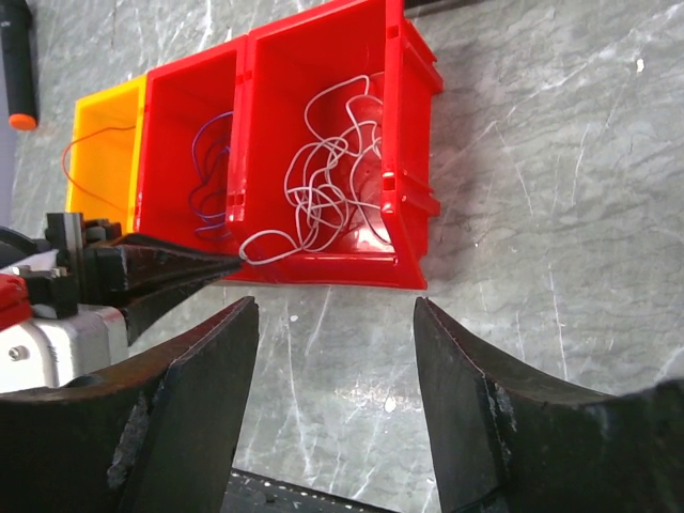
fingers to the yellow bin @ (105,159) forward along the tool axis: 0.28 m
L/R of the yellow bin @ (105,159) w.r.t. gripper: Left
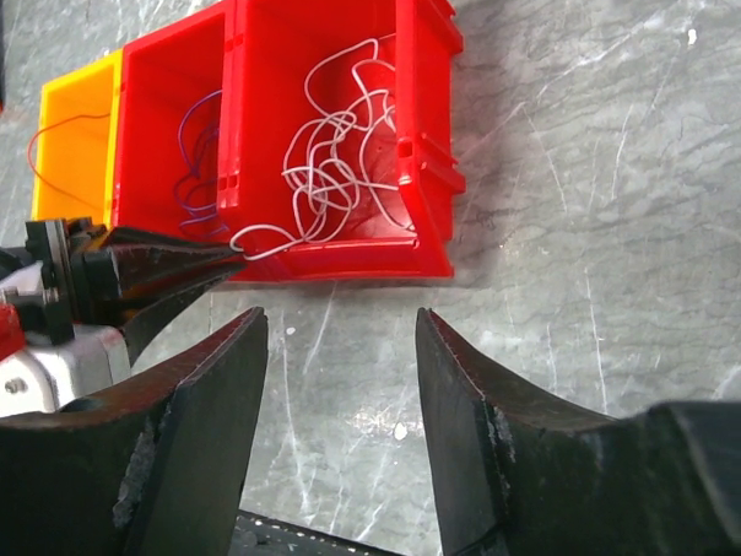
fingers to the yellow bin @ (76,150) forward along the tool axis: 0.28 m
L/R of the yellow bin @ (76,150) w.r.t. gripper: Left
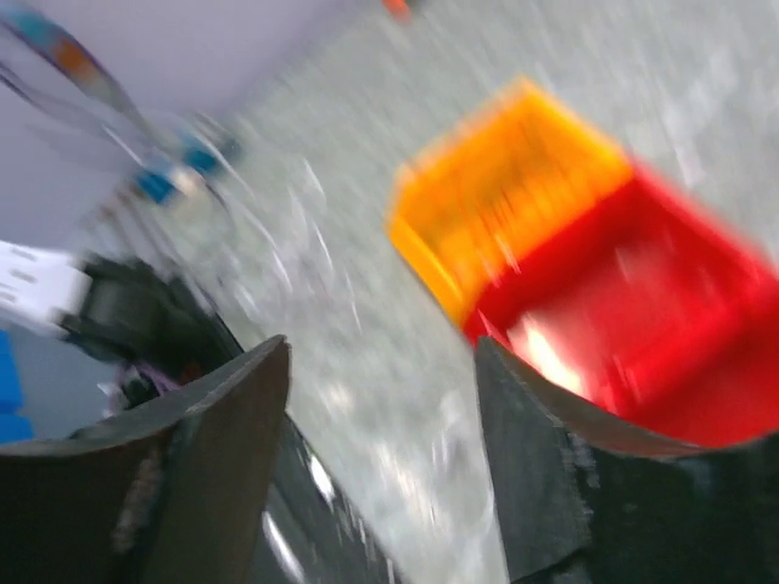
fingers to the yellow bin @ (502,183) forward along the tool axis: 0.30 m
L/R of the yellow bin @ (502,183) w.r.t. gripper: Right
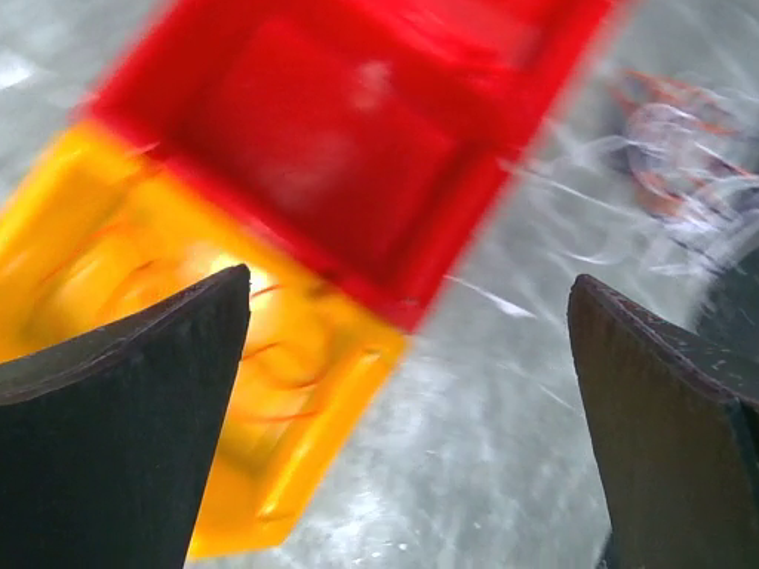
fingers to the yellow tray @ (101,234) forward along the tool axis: 0.10 m
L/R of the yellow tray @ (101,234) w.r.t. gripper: Left
